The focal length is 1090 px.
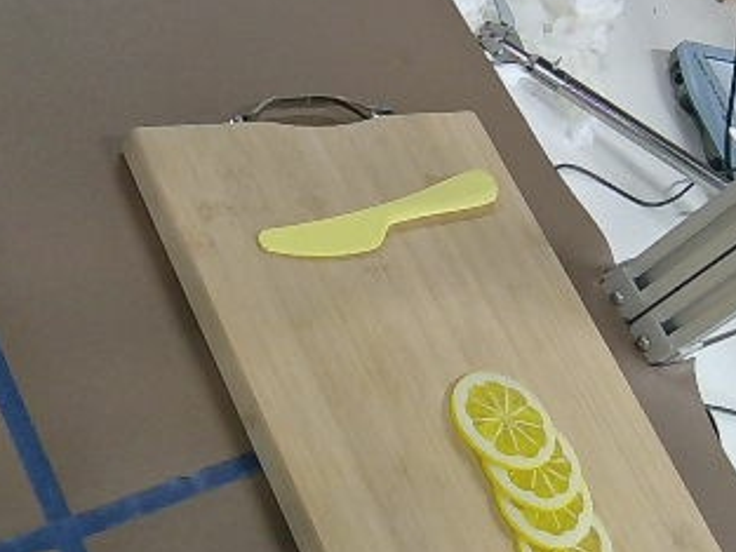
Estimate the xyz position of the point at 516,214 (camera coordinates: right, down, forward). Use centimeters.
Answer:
(8.9, -3.7, 64.6)

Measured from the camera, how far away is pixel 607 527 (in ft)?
1.806

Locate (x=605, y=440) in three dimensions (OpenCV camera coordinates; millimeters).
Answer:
(129, 90, 583)

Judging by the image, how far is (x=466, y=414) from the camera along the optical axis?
1.754 feet

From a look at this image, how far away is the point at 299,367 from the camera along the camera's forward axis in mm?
505

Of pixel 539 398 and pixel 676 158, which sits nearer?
pixel 539 398

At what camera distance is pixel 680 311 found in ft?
2.080

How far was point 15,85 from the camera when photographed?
531mm

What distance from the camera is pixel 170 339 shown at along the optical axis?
19.66 inches

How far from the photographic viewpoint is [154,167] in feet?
1.719

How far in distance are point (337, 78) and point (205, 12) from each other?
0.278ft

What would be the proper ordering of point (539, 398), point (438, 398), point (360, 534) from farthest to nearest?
point (539, 398) > point (438, 398) > point (360, 534)

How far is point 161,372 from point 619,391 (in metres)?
0.266

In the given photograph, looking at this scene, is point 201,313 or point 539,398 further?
point 539,398

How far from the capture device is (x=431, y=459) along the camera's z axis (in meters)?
0.516

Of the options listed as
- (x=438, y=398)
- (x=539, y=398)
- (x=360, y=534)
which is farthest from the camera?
(x=539, y=398)

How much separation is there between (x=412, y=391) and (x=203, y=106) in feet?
0.624

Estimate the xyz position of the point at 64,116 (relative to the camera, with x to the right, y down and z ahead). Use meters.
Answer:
(-0.145, -0.077, 0.536)

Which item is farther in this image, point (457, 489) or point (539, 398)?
point (539, 398)

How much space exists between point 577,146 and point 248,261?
1.617 ft

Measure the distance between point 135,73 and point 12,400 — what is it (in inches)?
7.95

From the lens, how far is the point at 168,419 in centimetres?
47.7

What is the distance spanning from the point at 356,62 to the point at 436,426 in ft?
0.835
